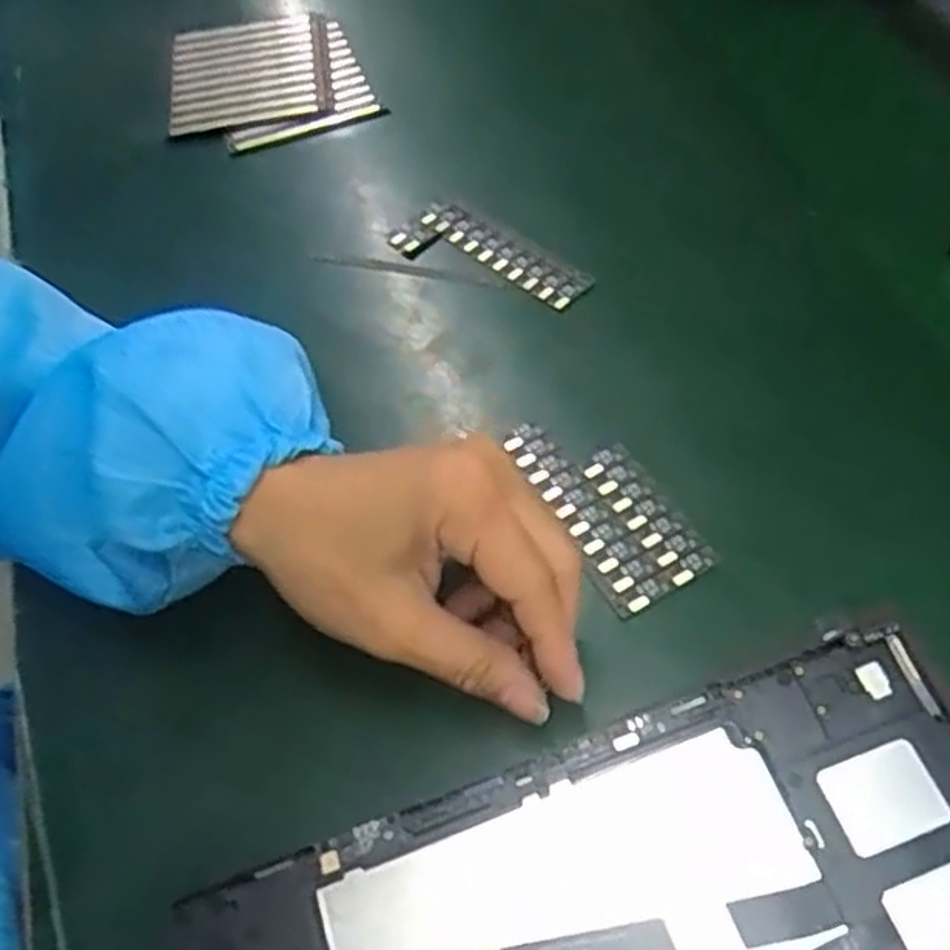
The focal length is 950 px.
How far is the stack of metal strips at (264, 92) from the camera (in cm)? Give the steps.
Endpoints: (167, 134), (378, 99)
Physical size: about 12.0 cm
Apparent size = sqrt((378 - 167)^2 + (134 - 99)^2) = 214 px
Distance from the camera = focal length * physical size / apparent size = 950 * 12.0 / 214 = 53.3 cm
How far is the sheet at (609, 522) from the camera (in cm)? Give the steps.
Endpoints: (523, 425), (648, 609)
Physical size: about 8.7 cm
Apparent size = sqrt((648 - 523)^2 + (609 - 425)^2) = 222 px
Distance from the camera = focal length * physical size / apparent size = 950 * 8.7 / 222 = 37.2 cm
